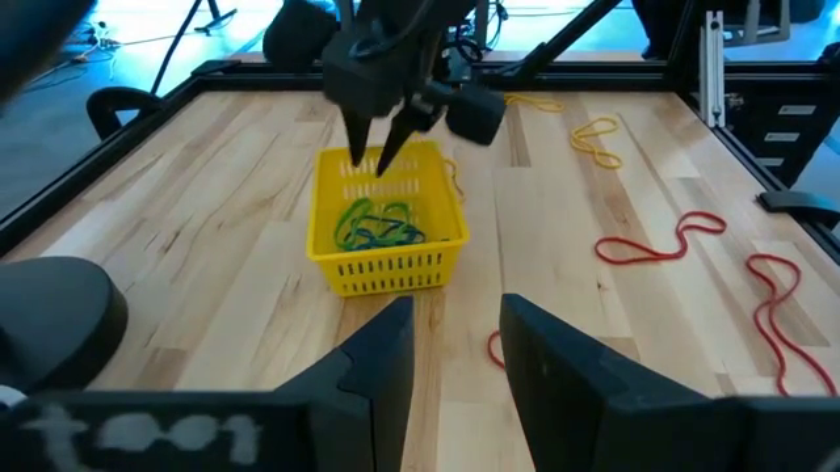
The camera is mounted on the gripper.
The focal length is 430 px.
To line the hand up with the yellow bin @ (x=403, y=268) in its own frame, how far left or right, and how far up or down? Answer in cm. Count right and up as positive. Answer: -2.5, -6.9
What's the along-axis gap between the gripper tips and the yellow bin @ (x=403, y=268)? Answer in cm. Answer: 18.7
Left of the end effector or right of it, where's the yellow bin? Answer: left
